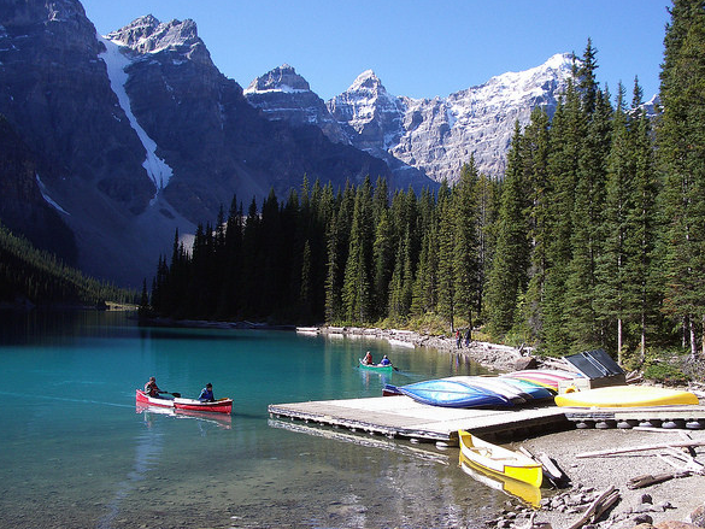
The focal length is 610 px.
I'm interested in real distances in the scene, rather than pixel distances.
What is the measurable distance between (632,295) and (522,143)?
2970 cm

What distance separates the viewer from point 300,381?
1582 inches

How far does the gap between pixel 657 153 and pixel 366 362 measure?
24.8 metres

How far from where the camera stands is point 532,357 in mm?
42618

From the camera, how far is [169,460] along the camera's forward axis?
20.0 metres

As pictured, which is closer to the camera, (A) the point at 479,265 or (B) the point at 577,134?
(B) the point at 577,134

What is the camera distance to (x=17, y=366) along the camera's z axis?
46919mm

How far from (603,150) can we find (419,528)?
3570cm

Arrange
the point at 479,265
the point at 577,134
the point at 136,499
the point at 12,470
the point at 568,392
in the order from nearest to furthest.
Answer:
the point at 136,499
the point at 12,470
the point at 568,392
the point at 577,134
the point at 479,265

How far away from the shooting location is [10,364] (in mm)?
48168

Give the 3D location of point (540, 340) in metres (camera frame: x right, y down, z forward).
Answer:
(14.85, 6.00, 48.18)

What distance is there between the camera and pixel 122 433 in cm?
2463

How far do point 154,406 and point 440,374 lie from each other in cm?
2019

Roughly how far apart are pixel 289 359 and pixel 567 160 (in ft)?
93.4

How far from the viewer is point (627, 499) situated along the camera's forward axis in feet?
45.5

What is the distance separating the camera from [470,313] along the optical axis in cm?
6918

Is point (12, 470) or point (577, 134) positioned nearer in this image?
point (12, 470)

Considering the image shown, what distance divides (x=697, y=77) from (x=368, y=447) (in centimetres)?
2455

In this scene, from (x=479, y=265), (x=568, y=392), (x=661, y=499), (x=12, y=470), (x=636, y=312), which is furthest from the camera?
(x=479, y=265)

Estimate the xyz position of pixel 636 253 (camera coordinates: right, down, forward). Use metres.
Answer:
(16.28, -0.62, 34.96)

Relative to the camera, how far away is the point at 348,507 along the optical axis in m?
15.1

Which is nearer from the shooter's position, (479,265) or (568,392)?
(568,392)

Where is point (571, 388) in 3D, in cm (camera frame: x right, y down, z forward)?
(995, 563, 2768)
